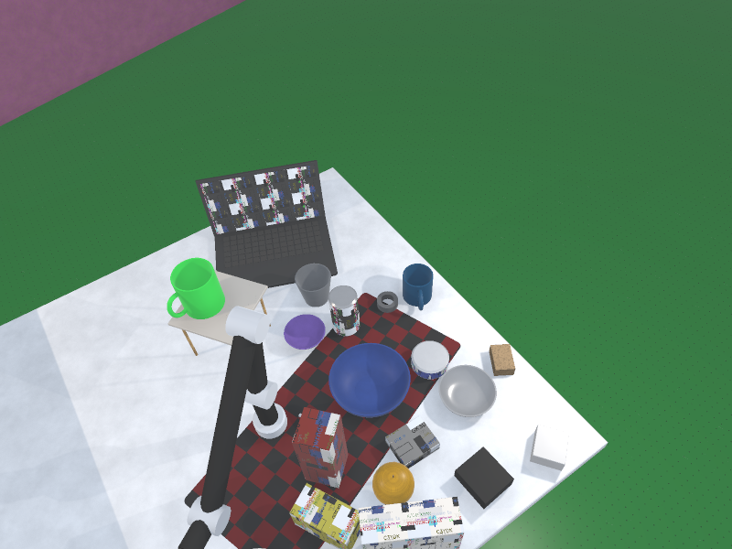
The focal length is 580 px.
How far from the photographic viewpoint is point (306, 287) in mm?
1457

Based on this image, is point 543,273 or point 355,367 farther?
point 543,273

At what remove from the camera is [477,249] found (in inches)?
101.06

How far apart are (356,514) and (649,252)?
1990 mm

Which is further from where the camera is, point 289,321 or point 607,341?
point 607,341

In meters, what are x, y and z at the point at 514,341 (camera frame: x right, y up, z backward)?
(0.583, -0.264, -2.261)

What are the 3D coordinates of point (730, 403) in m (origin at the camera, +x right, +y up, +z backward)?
(1.301, -0.462, -2.060)

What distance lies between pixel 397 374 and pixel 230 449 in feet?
1.366

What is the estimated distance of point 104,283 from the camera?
152.2cm

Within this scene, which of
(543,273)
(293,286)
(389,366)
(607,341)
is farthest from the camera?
(543,273)

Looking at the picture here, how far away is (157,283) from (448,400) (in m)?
0.810

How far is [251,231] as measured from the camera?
1.597 metres

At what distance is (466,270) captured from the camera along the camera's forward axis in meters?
2.495

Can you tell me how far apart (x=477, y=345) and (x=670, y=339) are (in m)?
1.277

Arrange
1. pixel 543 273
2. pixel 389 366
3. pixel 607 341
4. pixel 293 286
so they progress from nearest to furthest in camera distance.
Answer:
pixel 389 366 → pixel 293 286 → pixel 607 341 → pixel 543 273

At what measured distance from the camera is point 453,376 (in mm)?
1286

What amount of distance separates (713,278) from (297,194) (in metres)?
1.859

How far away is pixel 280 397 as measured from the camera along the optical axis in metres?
1.290

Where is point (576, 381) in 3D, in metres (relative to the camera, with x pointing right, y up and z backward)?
(0.783, -0.396, -2.144)

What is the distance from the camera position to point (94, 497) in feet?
3.841

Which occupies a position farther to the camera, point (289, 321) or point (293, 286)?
point (293, 286)

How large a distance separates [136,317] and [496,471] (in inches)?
36.69

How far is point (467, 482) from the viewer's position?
3.682 feet
